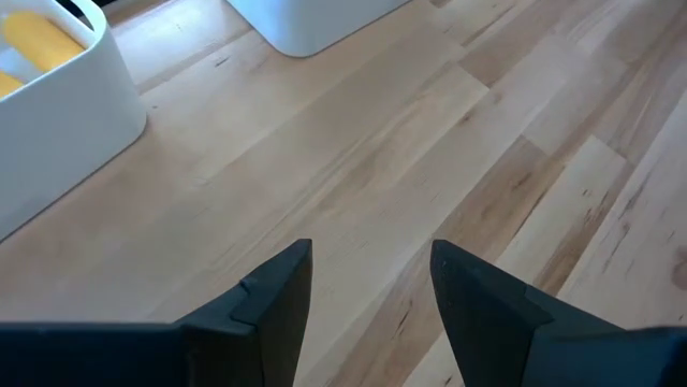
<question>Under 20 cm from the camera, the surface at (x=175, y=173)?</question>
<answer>nope</answer>
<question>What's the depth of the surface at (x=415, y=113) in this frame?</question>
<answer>28.3 cm</answer>
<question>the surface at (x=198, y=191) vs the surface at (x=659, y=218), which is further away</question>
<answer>the surface at (x=659, y=218)</answer>
